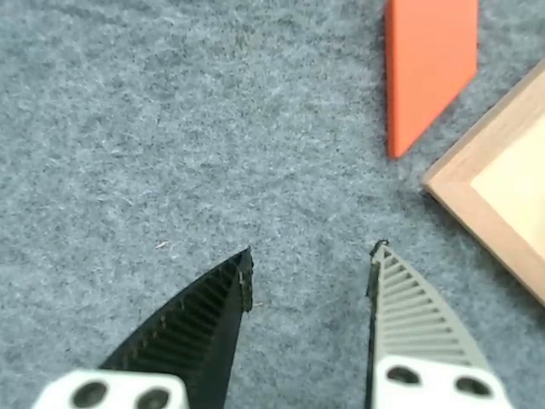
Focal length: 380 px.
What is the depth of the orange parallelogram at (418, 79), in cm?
11.0
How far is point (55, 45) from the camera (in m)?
0.129
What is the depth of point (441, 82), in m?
0.117
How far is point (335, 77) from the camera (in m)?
0.127
